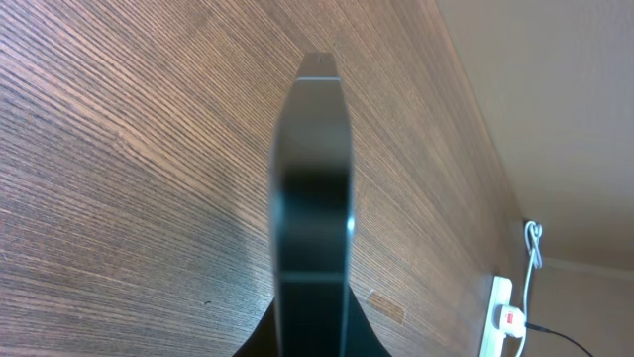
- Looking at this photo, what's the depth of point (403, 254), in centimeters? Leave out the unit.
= 37.4
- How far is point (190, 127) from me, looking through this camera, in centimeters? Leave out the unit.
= 18.7
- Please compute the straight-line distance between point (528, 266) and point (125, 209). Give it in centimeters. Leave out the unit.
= 102.6
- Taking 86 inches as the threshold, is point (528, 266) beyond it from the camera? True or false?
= False
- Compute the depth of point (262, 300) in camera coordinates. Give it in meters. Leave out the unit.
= 0.228
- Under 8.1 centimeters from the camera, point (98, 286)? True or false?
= False
